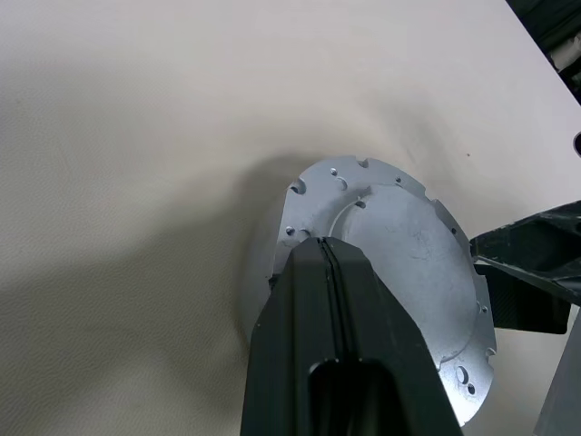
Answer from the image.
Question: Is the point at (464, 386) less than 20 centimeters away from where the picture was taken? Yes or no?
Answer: Yes

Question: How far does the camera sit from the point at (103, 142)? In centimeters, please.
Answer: 11.9 centimeters

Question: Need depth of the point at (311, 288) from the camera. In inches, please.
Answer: 2.7 inches

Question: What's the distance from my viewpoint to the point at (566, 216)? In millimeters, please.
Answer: 115 millimeters

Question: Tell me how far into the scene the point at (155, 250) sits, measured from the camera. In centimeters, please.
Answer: 11.5 centimeters

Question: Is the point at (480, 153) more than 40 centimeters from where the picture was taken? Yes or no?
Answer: No

